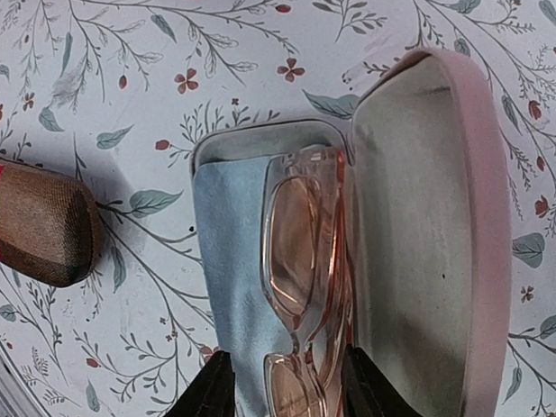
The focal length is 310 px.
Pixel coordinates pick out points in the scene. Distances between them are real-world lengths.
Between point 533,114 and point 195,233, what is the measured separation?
0.645 ft

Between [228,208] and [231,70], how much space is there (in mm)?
70

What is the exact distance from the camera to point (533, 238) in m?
0.13

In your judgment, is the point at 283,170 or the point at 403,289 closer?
the point at 403,289

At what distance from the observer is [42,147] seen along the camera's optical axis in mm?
160

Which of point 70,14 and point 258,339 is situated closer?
point 258,339

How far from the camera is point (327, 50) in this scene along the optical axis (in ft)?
0.46

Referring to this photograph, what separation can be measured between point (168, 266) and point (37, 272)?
0.07 m

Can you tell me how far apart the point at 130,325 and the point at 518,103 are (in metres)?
0.25

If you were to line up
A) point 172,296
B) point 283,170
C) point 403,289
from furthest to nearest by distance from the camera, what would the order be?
point 172,296
point 283,170
point 403,289

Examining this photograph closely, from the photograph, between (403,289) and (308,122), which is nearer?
(403,289)

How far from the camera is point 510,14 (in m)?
0.12

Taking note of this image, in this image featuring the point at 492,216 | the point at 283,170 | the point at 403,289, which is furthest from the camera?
the point at 283,170

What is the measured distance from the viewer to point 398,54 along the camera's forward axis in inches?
5.31

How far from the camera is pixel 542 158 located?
12.6 centimetres

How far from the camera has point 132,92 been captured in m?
0.15

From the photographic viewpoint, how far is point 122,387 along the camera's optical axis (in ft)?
0.52

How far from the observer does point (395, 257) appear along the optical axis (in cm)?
11.0

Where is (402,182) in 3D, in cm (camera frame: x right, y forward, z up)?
(4.5, 10.5, 0.9)

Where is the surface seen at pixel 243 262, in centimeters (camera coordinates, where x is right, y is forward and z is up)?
(-1.5, 13.5, -2.4)

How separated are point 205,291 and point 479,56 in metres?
0.19

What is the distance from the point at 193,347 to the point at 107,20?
207 mm

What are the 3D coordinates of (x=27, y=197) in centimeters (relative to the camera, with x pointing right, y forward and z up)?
(-12.7, 12.0, 0.5)
